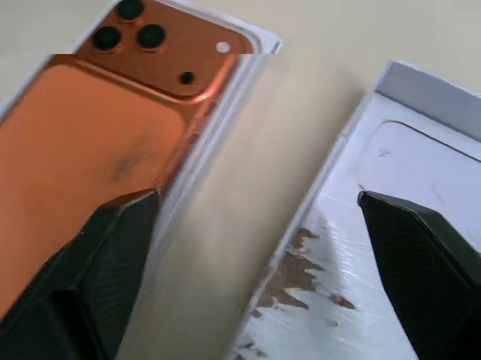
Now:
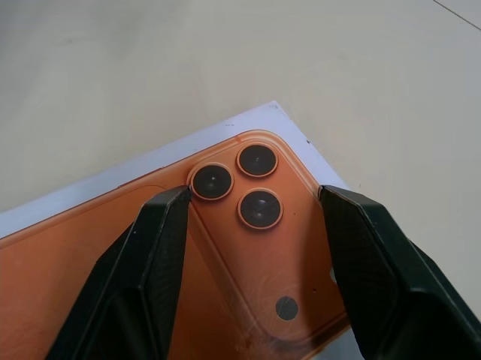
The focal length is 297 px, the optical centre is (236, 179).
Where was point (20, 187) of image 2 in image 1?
out of view
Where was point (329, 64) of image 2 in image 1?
out of view
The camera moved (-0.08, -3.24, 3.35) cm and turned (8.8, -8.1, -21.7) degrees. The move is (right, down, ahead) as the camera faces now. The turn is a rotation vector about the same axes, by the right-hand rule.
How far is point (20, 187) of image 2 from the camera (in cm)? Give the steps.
Same point in image 1: out of view, so can't triangulate
Depth ~ 12.3 cm
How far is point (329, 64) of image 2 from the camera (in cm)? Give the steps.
Same point in image 1: out of view, so can't triangulate
Depth ~ 16.0 cm
